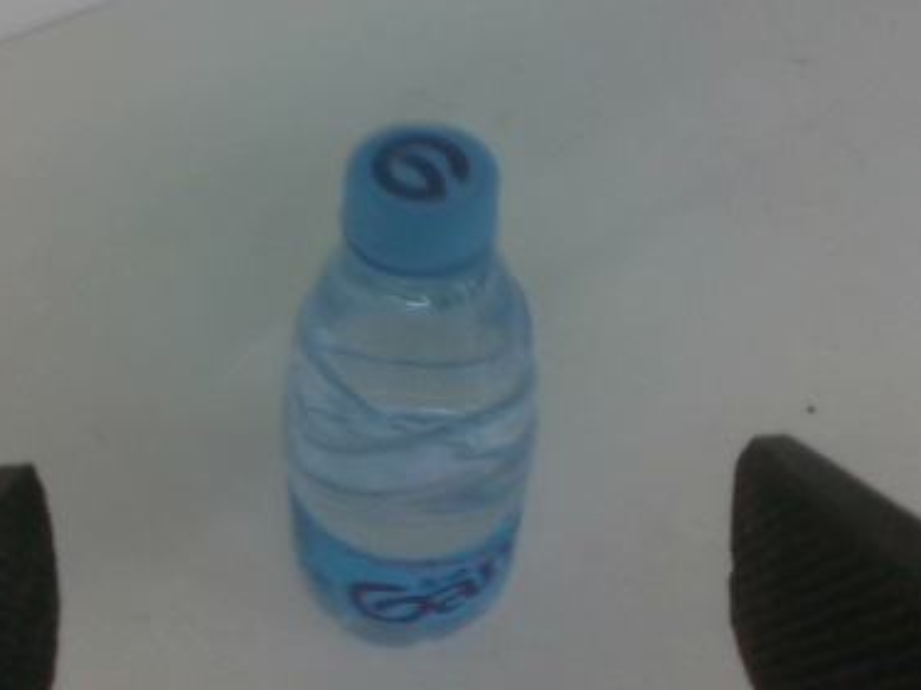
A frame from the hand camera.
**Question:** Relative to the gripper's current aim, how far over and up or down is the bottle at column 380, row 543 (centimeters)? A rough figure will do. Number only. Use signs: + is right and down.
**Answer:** 0, 9

